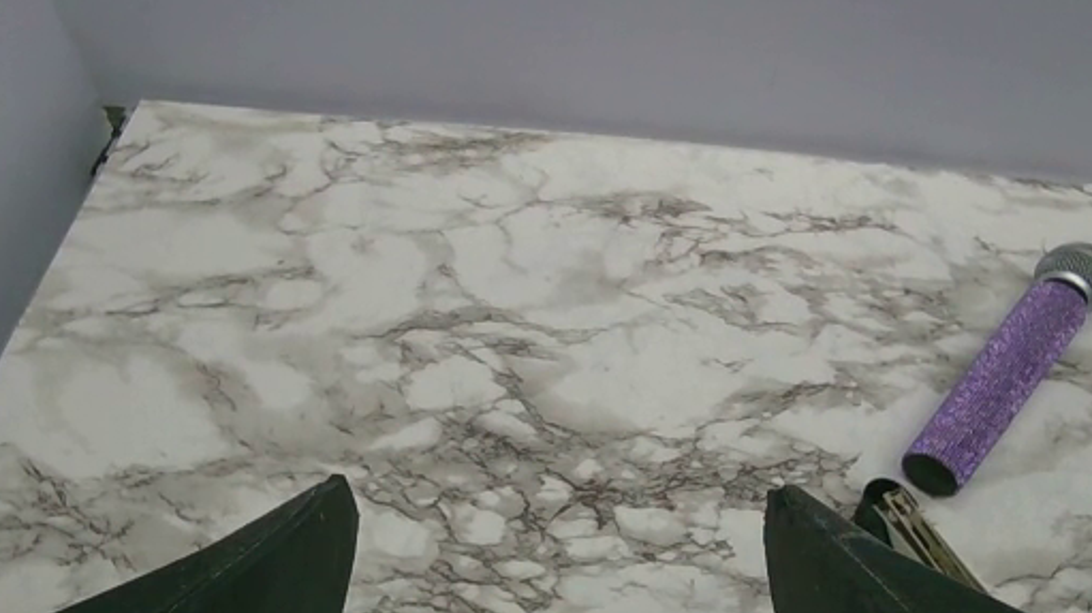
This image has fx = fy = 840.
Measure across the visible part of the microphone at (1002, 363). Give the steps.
True size: about 3.8 cm
Edge pixels: (983, 349), (1034, 388)
Apparent size = sqrt((1034 - 983)^2 + (388 - 349)^2) = 64 px
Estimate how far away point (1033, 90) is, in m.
0.632
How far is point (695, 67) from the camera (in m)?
0.624
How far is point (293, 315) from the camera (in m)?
0.527
